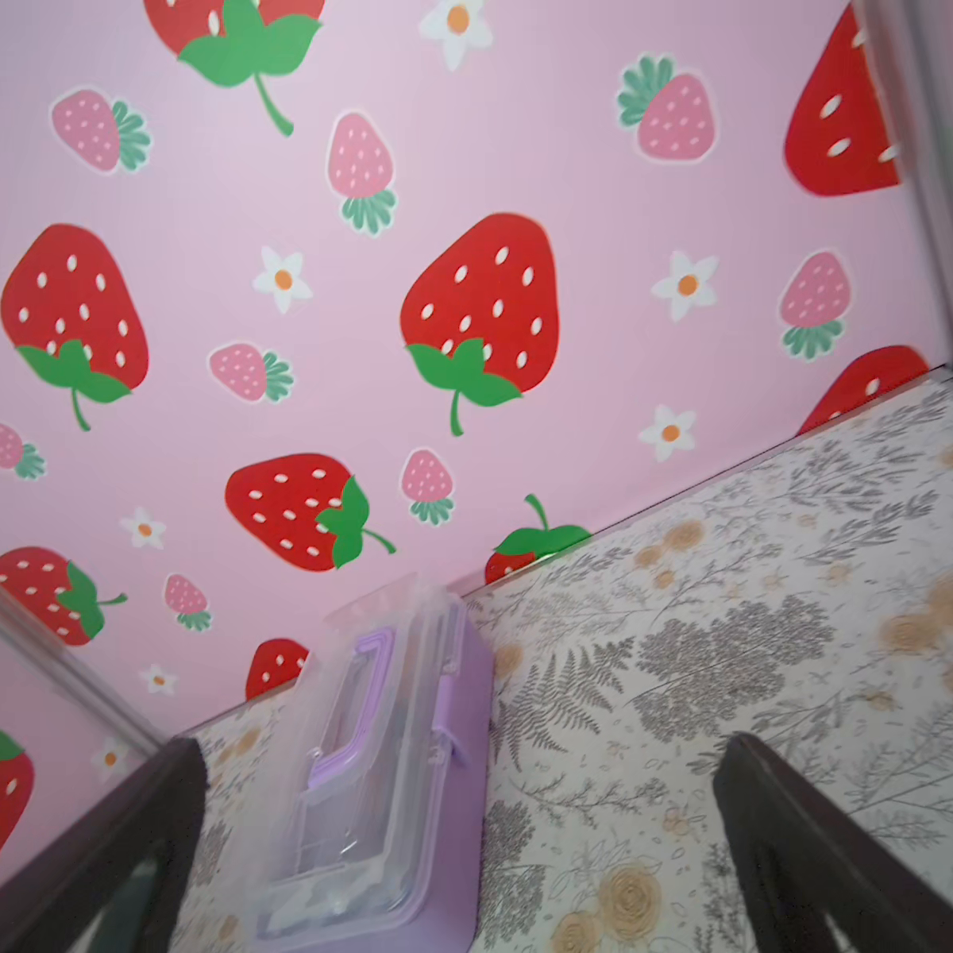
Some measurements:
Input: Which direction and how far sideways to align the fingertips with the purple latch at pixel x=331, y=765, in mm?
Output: left: 93mm
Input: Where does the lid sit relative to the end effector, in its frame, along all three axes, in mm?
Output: left: 89mm, down: 294mm, forward: 146mm
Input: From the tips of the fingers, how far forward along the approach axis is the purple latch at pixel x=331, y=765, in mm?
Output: roughly 194mm
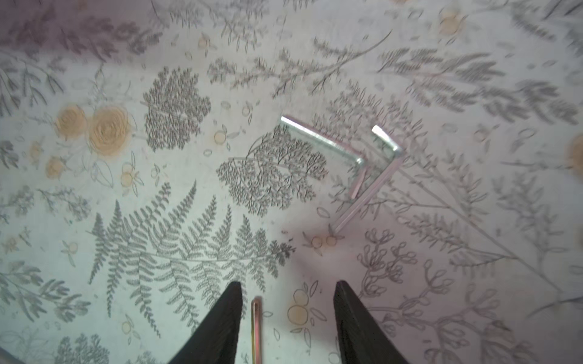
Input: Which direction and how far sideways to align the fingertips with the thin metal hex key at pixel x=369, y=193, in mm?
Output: right: 51mm
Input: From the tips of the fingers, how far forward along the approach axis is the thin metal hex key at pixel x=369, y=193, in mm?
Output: roughly 45mm
